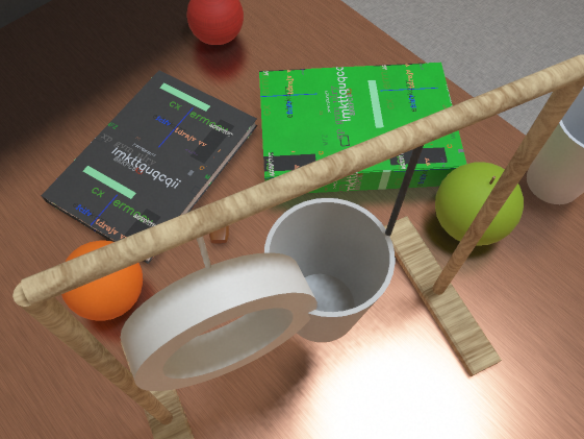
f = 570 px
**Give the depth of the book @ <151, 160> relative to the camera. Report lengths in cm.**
59.4 cm.

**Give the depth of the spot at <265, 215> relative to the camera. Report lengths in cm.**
57.9 cm.

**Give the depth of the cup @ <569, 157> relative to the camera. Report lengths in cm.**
51.6 cm.

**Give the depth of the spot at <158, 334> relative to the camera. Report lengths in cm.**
26.4 cm.

